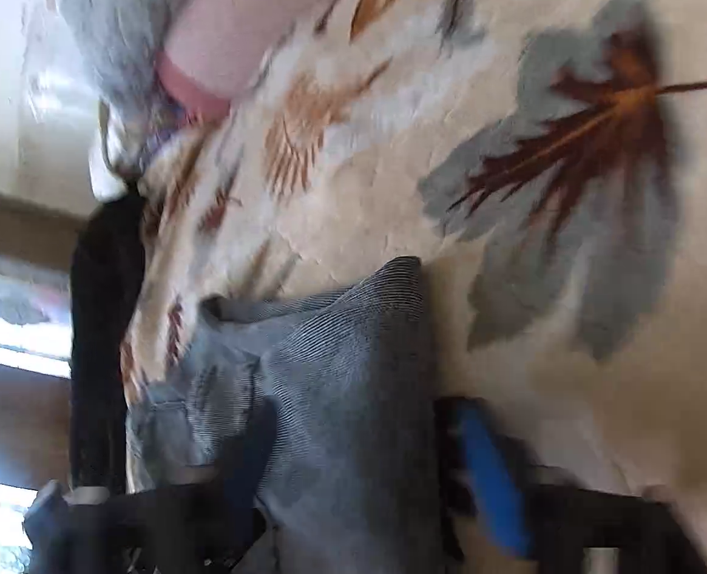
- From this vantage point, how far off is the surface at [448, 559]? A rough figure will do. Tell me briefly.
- 104 mm, roughly.
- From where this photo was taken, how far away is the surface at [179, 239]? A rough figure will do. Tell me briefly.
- 516 mm from the camera.
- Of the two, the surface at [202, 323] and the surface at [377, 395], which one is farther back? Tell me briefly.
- It would be the surface at [202, 323].
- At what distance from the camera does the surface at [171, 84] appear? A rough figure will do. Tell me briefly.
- Roughly 549 mm from the viewpoint.
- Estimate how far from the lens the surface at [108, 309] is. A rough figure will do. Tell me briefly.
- Depth: 630 mm.
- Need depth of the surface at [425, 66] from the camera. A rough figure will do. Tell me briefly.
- It's 184 mm away.
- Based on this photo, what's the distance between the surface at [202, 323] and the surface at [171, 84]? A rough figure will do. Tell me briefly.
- Around 540 mm, point to point.
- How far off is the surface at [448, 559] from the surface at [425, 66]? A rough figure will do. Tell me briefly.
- I'd say 237 mm.
